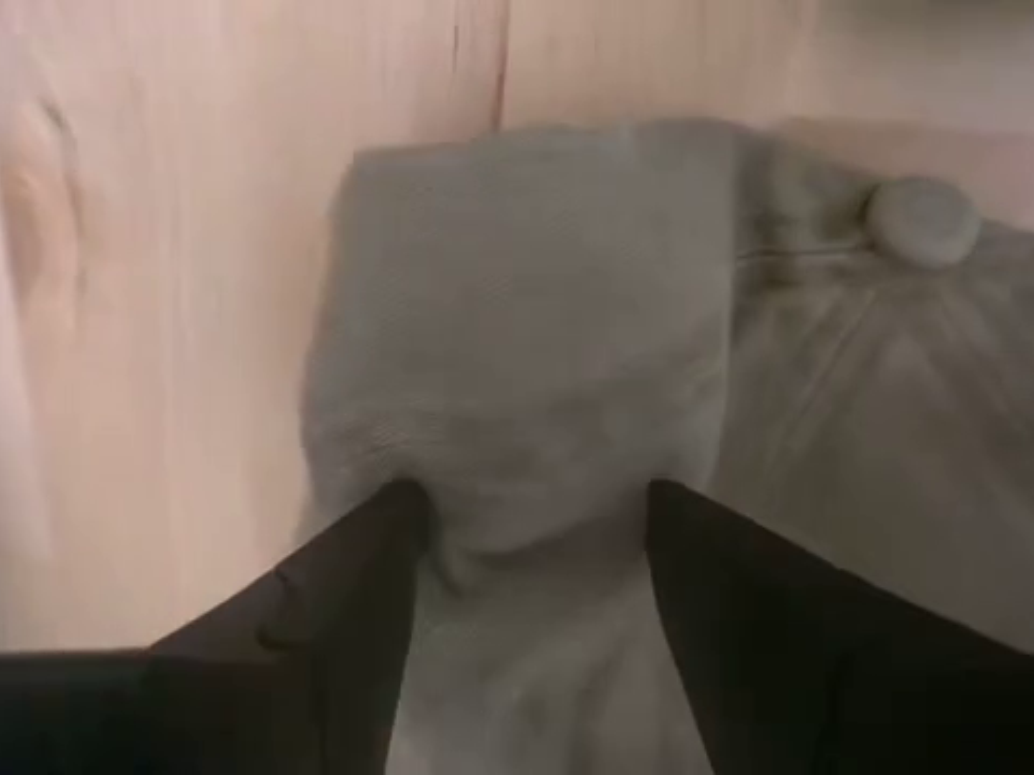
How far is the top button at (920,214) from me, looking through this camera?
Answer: approximately 4.5 in
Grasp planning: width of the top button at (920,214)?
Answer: approximately 0.7 in
